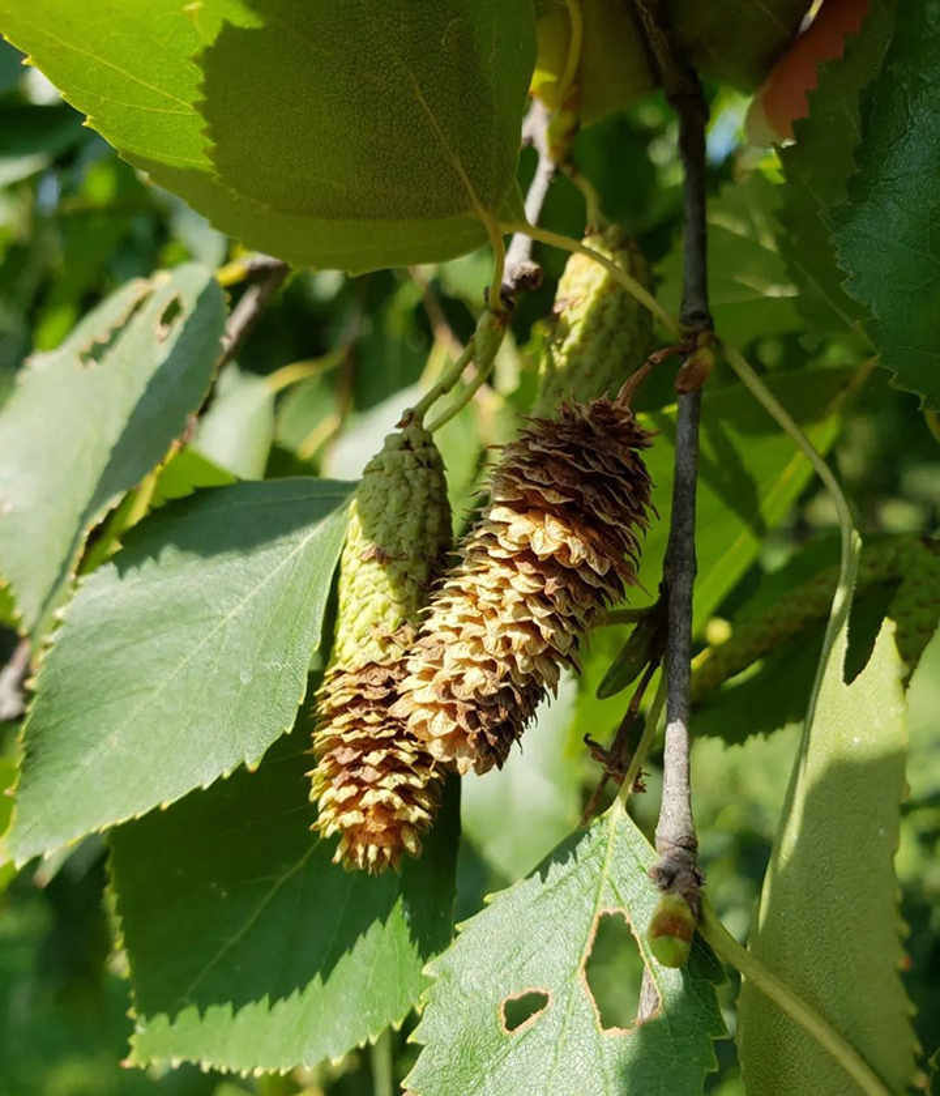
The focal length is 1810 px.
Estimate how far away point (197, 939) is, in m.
0.124
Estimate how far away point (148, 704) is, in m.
0.120
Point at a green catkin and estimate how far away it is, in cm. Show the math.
Pixel: (371, 657)
Opposite edges: (359, 865), (410, 422)
Apparent size = sqrt((410 - 359)**2 + (865 - 422)**2) = 446 px
Actual size ~ 2.8 cm
Distance from the camera = focal length * actual size / apparent size = 1810 * 2.8 / 446 = 11.4 cm
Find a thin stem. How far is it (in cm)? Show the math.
Pixel: (679, 657)
Opposite edges: (687, 395), (691, 904)
Apparent size = sqrt((691 - 687)**2 + (904 - 395)**2) = 509 px
Actual size ~ 2.9 cm
Distance from the camera = focal length * actual size / apparent size = 1810 * 2.9 / 509 = 10.3 cm
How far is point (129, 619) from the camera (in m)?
0.126
